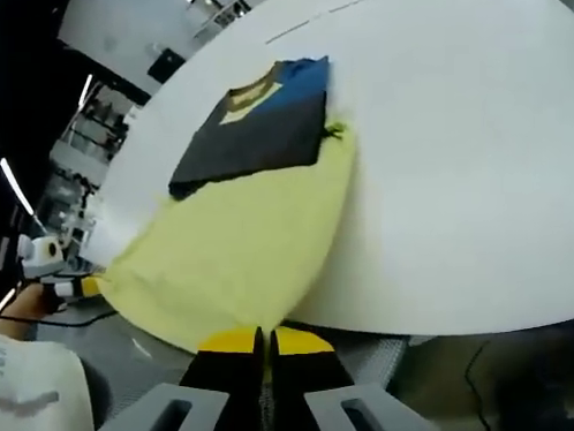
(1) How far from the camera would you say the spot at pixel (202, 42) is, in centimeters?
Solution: The depth is 219.7 cm.
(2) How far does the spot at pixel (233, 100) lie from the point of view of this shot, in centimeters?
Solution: 42.8 cm or so.
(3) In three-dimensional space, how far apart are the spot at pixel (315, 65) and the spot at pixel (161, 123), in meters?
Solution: ~0.676 m
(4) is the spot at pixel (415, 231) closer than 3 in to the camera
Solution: no
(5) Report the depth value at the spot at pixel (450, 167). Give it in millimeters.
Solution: 161 mm, roughly.
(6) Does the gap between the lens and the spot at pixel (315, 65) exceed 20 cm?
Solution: yes
